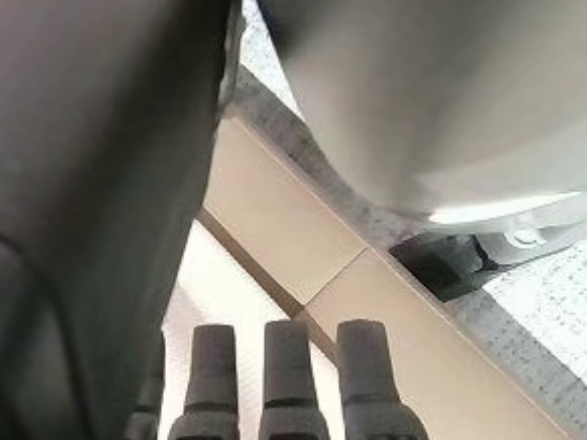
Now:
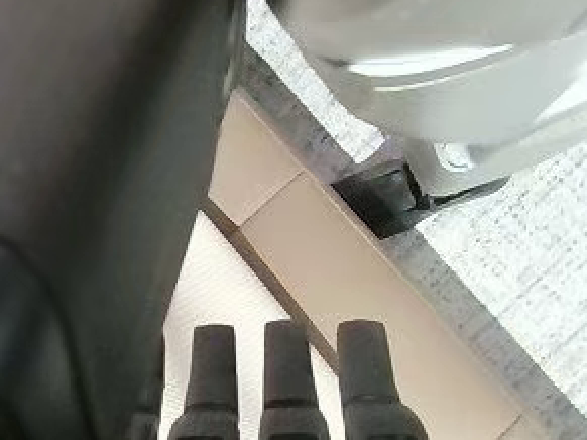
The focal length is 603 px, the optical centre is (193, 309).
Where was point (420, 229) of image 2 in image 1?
[489, 289]
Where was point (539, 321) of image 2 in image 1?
out of view
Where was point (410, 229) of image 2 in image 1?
[478, 289]
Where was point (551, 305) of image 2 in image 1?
out of view
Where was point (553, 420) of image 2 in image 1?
out of view
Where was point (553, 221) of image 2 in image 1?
out of view
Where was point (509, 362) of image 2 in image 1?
out of view
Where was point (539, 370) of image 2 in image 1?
out of view
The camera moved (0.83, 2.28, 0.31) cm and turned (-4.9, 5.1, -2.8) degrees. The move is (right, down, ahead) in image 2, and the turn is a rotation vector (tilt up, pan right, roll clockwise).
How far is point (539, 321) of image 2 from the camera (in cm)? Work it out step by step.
In image 1: out of view, so can't triangulate
Depth by eye ≈ 60.5 cm
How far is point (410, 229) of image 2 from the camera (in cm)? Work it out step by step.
In image 1: (478, 289)
Lens distortion: small
Without the rotation = (478, 289) rotated by (4.9, -5.1, 2.8) degrees = (418, 251)
Shift in y = 251 - 229 = 22 px
Pixels from centre = 251 - 309 = -58 px
Depth = (focal length · move down - pixels from centre · move ahead) / shift = (603 · 2.28 - (-58) · 0.31) / 22 = (1374.84 - (-17.98)) / 22 = 1392.82 / 22 = 63.3 cm
